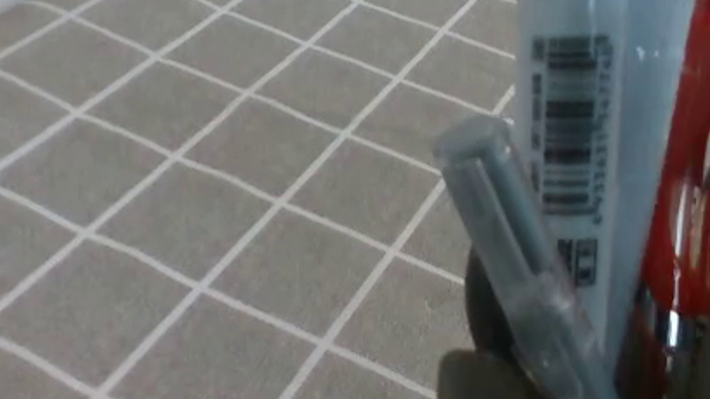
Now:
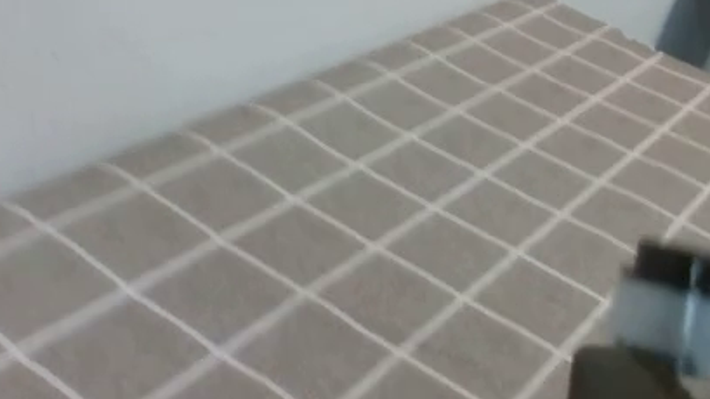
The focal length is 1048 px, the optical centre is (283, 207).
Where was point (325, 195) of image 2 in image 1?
[252, 2]
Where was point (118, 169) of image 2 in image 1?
[46, 4]
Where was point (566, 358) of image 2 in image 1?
[501, 118]
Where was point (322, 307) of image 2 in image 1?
[265, 104]
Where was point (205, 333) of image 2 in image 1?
[158, 142]
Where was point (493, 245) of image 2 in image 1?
[420, 28]
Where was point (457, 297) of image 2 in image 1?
[392, 79]
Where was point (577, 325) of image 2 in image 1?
[506, 88]
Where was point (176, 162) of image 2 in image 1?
out of view
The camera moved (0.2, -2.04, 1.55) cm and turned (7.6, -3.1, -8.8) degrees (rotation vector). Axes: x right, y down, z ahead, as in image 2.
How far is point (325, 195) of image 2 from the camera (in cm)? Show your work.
Same point in image 1: (252, 2)
Lens distortion: small
Without the rotation = (252, 2) rotated by (-7.6, 3.1, 8.8) degrees = (329, 145)
Disparity in y = 145 − 195 = -50 px
Pixels from centre = 145 − 207 = -62 px
Depth = (focal length × move down − pixels from centre × move ahead) ÷ disparity = (1048 × (-2.04) − (-62) × 1.55) ÷ (-50) = (-2137.92 − (-96.1)) ÷ (-50) = -2041.82 ÷ (-50) = 40.8 cm
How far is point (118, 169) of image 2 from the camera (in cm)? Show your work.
Same point in image 1: (46, 4)
Lens distortion: small
Without the rotation = (46, 4) rotated by (-7.6, 3.1, 8.8) degrees = (131, 118)
Disparity in y = 118 − 169 = -51 px
Pixels from centre = 118 − 207 = -89 px
Depth = (focal length × move down − pixels from centre × move ahead) ÷ disparity = (1048 × (-2.04) − (-89) × 1.55) ÷ (-51) = (-2137.92 − (-137.95)) ÷ (-51) = -1999.97 ÷ (-51) = 39.2 cm
